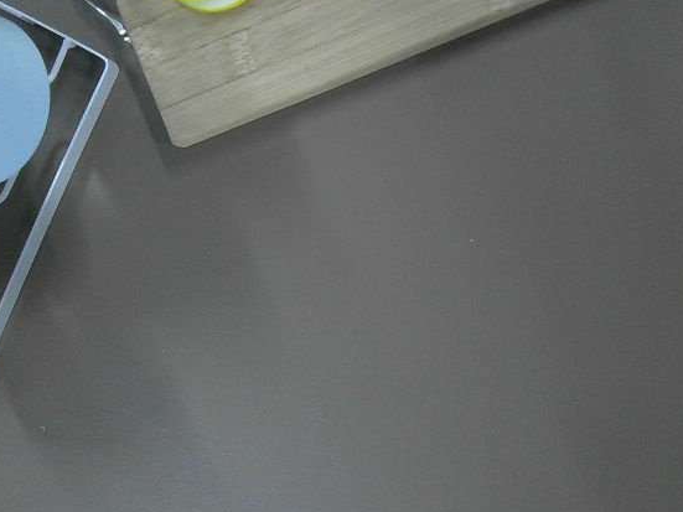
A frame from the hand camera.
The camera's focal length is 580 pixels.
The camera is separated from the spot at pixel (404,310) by 329 millimeters.
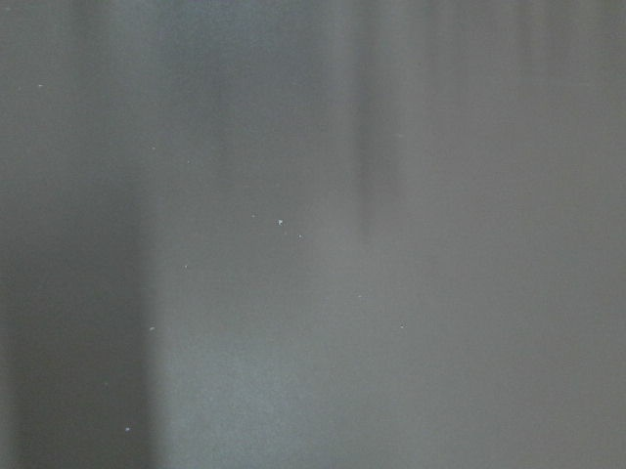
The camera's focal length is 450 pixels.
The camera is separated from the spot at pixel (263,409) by 329 millimeters.
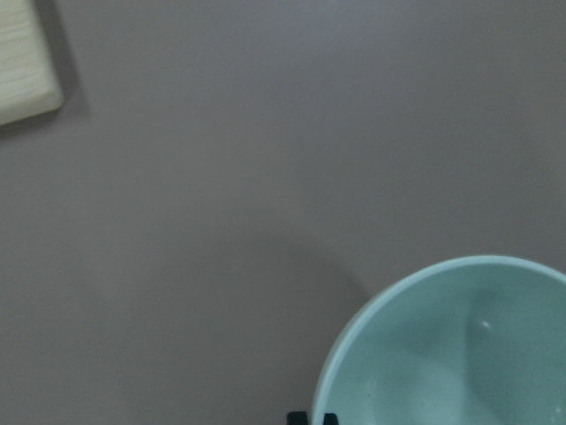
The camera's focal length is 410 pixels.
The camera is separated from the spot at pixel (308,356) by 220 millimeters.
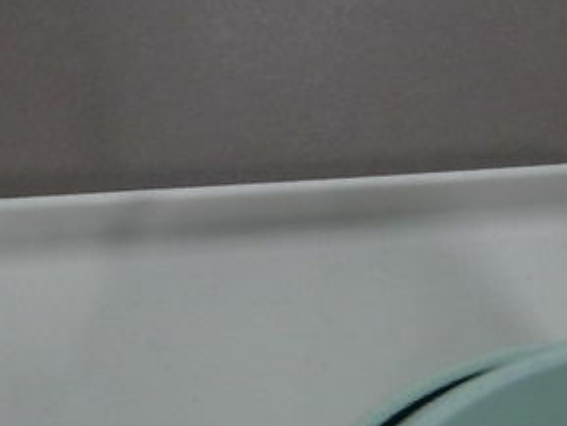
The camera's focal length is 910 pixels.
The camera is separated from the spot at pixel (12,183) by 213 millimeters.
